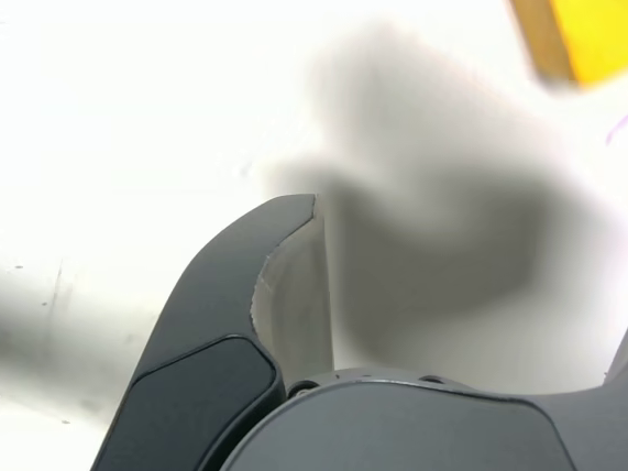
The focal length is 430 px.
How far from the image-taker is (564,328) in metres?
0.219

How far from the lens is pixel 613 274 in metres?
0.201

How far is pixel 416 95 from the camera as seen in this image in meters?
0.173

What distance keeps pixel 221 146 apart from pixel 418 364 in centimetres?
15.9

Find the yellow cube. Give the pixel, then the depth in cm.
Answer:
[592, 20], 12.0 cm

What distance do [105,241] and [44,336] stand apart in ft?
0.303

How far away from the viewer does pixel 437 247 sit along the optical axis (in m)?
0.205

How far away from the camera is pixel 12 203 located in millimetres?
221

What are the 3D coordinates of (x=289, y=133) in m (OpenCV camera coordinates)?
(-0.010, -0.044, 0.187)

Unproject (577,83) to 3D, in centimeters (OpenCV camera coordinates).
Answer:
(8.1, -4.7, 13.0)

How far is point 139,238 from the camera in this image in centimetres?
22.3

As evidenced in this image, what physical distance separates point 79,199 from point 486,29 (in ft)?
0.654

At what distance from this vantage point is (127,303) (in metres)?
0.245

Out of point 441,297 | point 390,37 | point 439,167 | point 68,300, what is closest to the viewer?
point 390,37

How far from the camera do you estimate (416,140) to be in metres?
0.182

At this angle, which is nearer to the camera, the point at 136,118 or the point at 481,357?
the point at 136,118

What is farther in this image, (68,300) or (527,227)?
(68,300)

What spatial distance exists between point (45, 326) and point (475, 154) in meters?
0.262
